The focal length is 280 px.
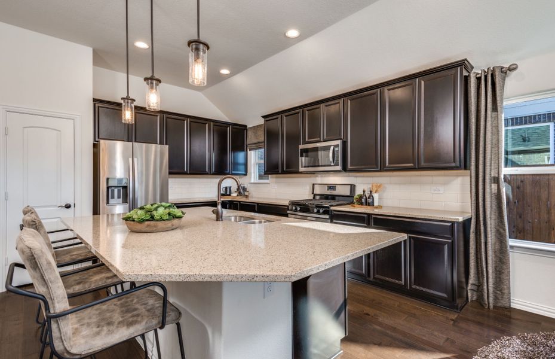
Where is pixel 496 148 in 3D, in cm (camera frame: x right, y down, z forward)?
(203, -29, 258)

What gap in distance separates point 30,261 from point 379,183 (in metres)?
3.47

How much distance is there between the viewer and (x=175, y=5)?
9.05ft

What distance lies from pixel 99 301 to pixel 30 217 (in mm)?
1089

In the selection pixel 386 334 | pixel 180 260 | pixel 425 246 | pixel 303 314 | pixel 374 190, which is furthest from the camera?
pixel 374 190

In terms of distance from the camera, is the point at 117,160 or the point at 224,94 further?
the point at 224,94

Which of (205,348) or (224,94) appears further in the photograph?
(224,94)

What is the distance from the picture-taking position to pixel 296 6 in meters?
2.77

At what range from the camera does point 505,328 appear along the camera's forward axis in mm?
2246

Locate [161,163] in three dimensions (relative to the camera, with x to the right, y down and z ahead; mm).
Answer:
(-1763, -240, 4211)

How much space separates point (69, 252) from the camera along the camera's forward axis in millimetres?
2268

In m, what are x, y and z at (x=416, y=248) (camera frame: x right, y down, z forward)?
(1.36, 0.68, 2.73)

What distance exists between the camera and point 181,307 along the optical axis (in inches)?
61.2

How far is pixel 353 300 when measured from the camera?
2768mm

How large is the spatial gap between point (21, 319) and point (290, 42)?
3925 mm

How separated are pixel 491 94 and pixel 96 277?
3.63 metres

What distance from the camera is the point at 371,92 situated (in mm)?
3309

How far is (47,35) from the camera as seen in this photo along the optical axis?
3.38 metres

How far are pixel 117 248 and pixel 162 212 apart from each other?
1.46ft

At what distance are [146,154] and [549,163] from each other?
4.65 metres

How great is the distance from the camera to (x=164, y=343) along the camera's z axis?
5.59ft

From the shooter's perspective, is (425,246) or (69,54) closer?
(425,246)

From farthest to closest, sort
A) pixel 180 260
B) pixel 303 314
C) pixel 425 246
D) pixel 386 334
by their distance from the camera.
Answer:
pixel 425 246
pixel 386 334
pixel 303 314
pixel 180 260
